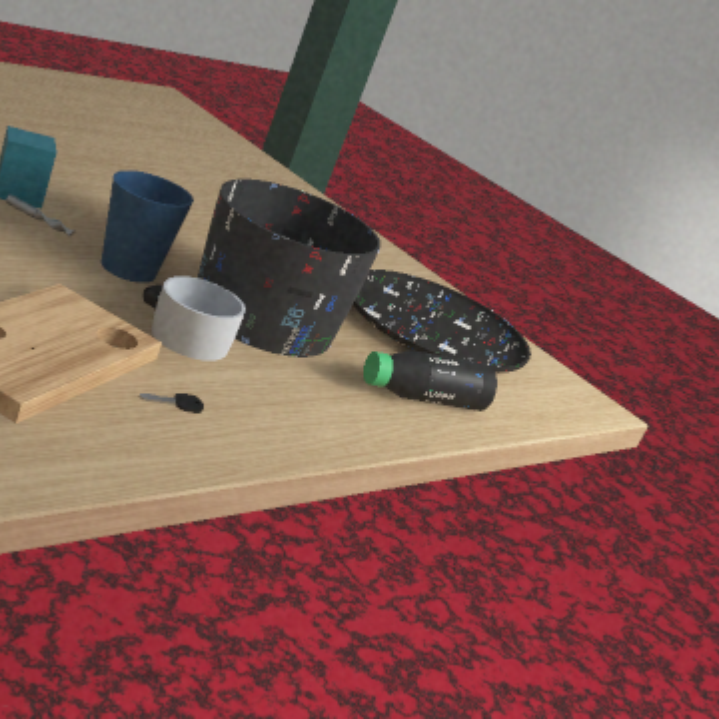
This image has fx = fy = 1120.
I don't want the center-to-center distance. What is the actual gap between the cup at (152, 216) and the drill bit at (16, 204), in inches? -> 1.6 inches
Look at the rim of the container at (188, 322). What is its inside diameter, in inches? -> 2.7 inches
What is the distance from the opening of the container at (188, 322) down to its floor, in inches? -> 1.4 inches
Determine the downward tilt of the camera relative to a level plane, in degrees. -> 23°
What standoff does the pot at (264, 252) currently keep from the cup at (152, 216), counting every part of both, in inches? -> 0.8 inches
